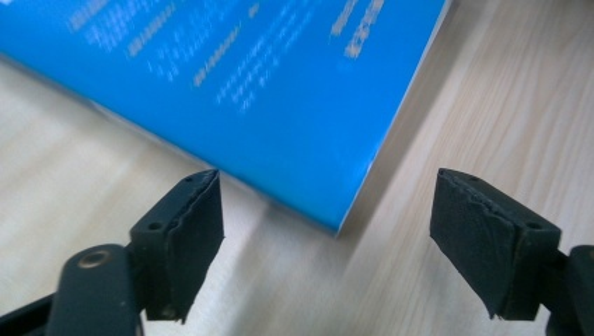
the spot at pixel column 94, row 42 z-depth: 14 cm
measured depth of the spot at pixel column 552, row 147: 14 cm
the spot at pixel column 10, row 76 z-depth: 17 cm
